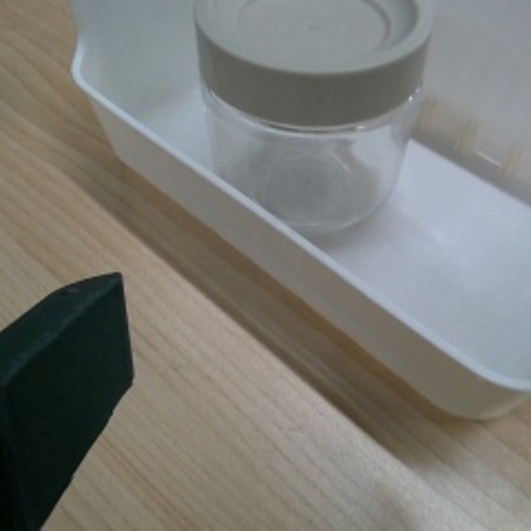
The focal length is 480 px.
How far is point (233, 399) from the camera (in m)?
0.173
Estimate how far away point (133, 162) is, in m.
0.215
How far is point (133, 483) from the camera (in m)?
0.156
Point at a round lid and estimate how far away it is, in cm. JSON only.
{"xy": [313, 63], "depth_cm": 14.0}
